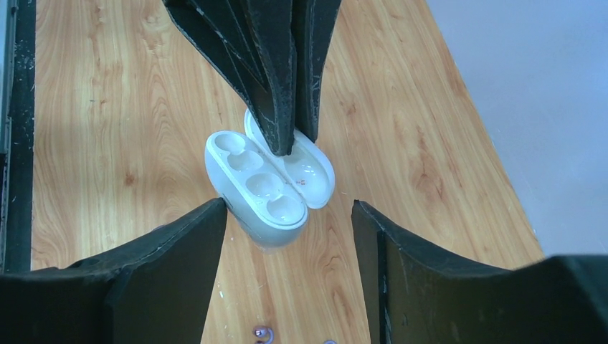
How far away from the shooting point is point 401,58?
57.6 cm

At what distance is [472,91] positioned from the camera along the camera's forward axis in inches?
22.31

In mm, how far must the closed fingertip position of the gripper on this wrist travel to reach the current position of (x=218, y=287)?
294

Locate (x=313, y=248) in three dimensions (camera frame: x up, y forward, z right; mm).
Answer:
(-109, 429, 18)

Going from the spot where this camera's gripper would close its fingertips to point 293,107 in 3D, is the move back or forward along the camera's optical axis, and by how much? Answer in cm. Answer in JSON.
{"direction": "back", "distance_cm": 2.7}

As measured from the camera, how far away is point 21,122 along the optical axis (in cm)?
42.6

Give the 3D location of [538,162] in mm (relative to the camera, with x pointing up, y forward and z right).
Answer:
(12, 468, 365)

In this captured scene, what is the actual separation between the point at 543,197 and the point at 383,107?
11.09 inches

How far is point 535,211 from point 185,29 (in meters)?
0.57

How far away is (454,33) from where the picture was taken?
586 millimetres

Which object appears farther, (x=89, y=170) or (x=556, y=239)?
(x=556, y=239)

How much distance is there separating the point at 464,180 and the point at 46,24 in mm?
715

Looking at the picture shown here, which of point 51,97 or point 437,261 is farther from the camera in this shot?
point 51,97

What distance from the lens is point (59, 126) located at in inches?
16.87

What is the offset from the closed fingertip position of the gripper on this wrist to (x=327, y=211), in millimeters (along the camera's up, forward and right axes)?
(-43, 301, 44)

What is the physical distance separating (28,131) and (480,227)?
2.229 ft

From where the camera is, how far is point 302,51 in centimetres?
10.7

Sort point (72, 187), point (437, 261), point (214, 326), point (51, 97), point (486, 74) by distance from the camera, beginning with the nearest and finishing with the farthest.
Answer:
point (437, 261), point (214, 326), point (72, 187), point (51, 97), point (486, 74)

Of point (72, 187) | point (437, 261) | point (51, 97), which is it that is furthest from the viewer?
point (51, 97)

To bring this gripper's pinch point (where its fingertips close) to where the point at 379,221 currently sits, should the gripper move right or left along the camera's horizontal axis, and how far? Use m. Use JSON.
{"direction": "right", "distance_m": 0.033}

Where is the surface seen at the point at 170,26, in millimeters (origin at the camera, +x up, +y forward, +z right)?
(244, 516, -221)

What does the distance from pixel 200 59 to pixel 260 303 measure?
387 millimetres

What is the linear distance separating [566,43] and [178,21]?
504 mm

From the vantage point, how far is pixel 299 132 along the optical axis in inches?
5.43

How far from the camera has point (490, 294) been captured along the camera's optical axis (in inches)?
1.73

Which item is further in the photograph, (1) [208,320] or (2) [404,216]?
(2) [404,216]

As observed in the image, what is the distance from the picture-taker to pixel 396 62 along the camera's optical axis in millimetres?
571
